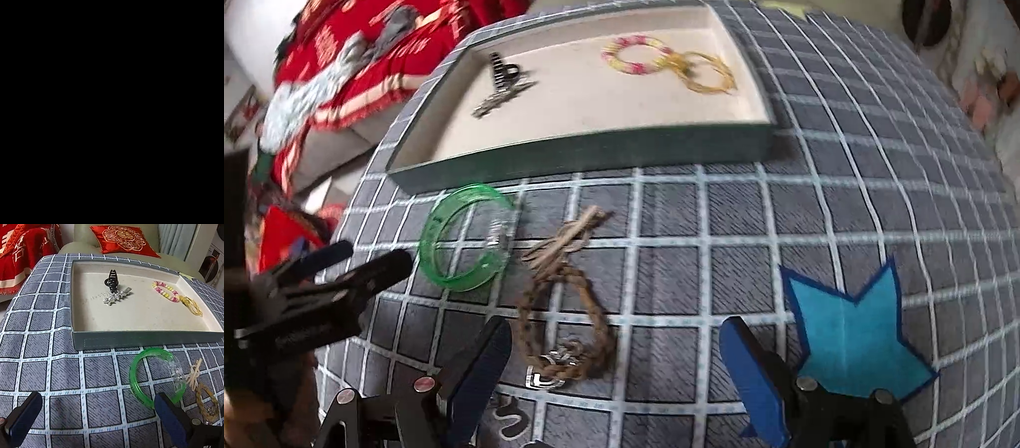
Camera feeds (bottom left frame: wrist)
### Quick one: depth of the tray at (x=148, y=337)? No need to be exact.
6 in

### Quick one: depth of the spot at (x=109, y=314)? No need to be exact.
8 in

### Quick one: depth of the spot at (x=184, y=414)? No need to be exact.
3 in

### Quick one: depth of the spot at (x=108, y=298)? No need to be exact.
9 in

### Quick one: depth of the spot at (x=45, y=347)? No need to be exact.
6 in

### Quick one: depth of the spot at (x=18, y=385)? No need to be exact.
5 in

